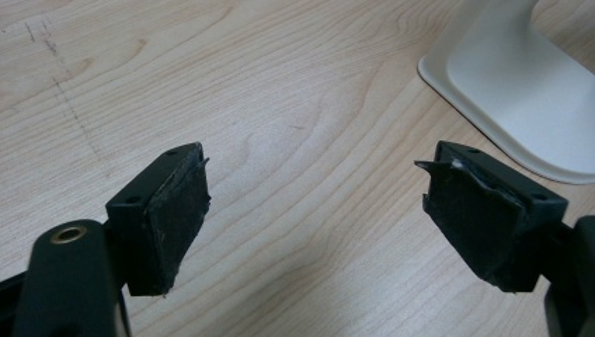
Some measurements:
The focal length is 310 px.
The distance from the camera to the point at 148,23 is 0.20 meters.
The picture puts the point at 206,28 at a depth of 0.21 meters.
The point at 54,62 lies at roughly 0.18 meters from the camera.
From the lens, the point at 404,304 is about 0.14 meters away.
The point at 146,292 lies at roughly 0.08 meters from the camera.
